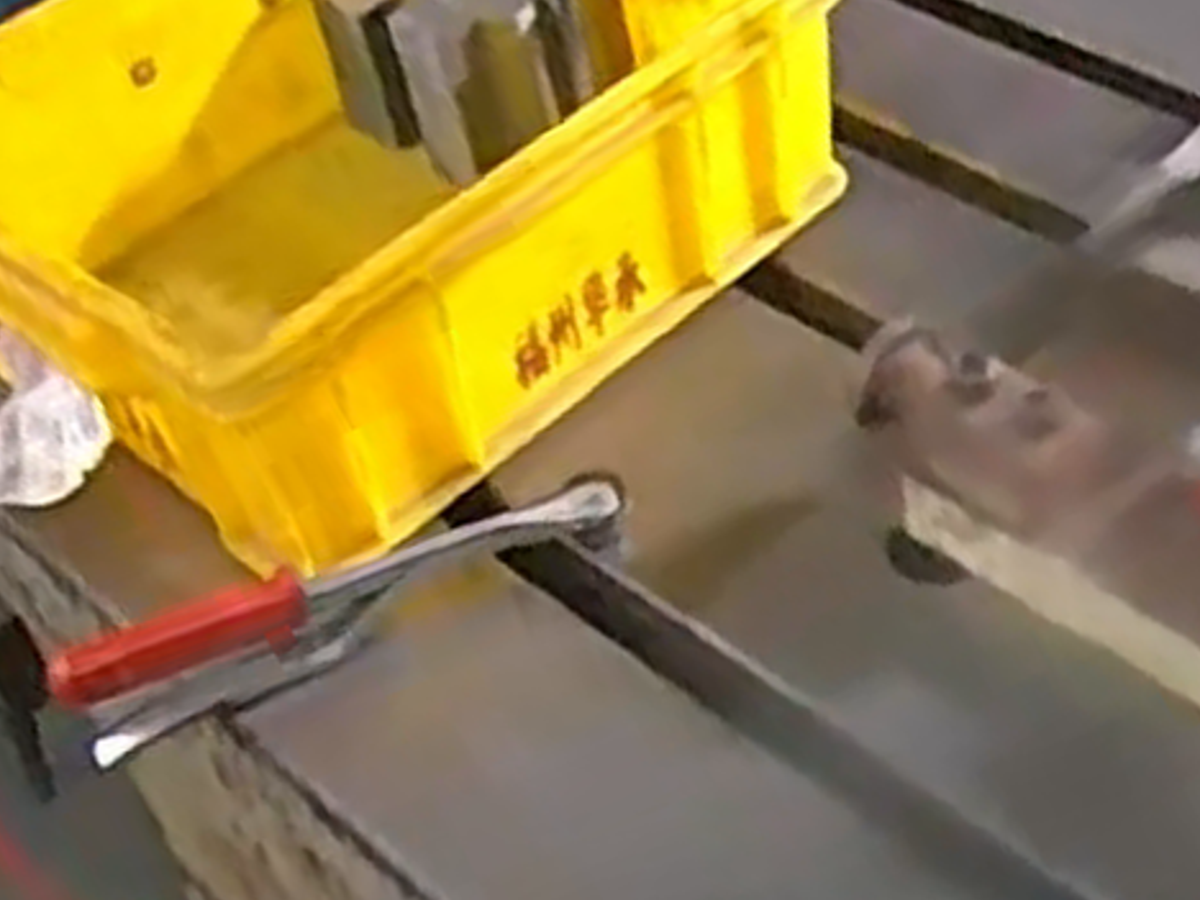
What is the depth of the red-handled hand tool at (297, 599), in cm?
74.1
